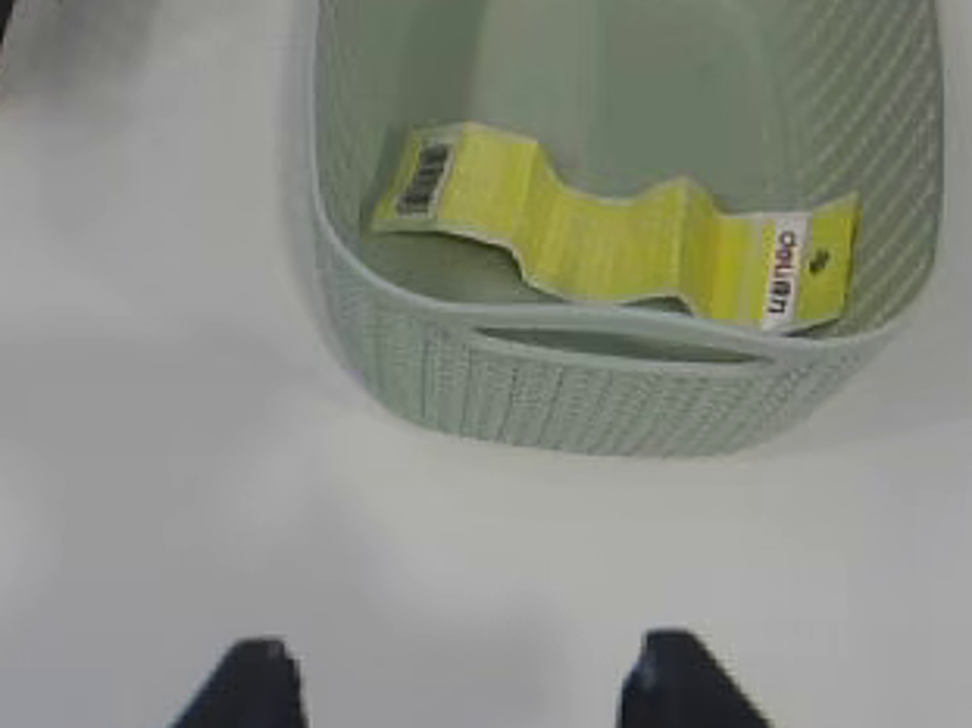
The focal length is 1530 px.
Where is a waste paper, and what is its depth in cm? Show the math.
Location: (617, 232)
Edges: (386, 186), (852, 275)
Apparent span = sqrt((852 - 386)^2 + (275 - 186)^2) = 474 px
True span ≈ 13.4 cm
Depth = focal length * true span / apparent span = 1530 * 13.4 / 474 = 43.3 cm
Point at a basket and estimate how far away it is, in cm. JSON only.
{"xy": [617, 73], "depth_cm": 48.5}
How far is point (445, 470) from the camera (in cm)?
41.5
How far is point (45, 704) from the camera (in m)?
0.375
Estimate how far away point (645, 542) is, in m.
0.410
